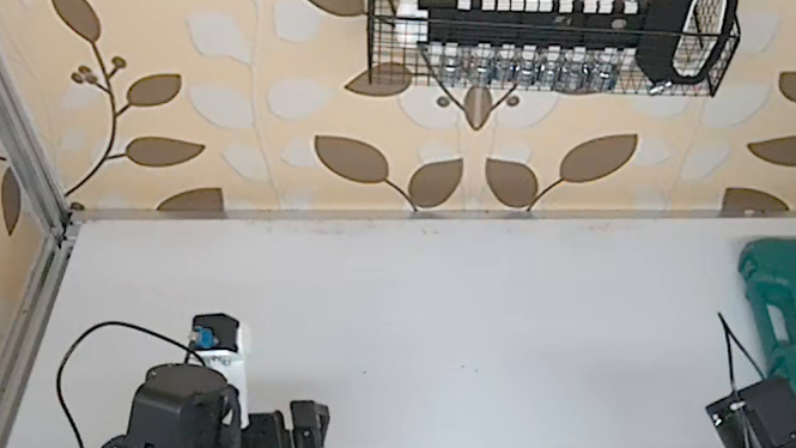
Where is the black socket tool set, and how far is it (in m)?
(656, 25), 0.849 m
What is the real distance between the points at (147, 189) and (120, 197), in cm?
4.3
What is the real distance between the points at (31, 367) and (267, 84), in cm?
45.5
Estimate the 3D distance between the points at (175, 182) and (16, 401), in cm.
36.2
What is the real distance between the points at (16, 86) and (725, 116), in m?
0.904
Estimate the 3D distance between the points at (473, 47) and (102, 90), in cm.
51.7
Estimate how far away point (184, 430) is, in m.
0.602
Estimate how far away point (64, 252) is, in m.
1.219
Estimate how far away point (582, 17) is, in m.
0.843
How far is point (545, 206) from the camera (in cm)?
127.1
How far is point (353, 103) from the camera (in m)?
1.113
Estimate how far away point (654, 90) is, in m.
0.906
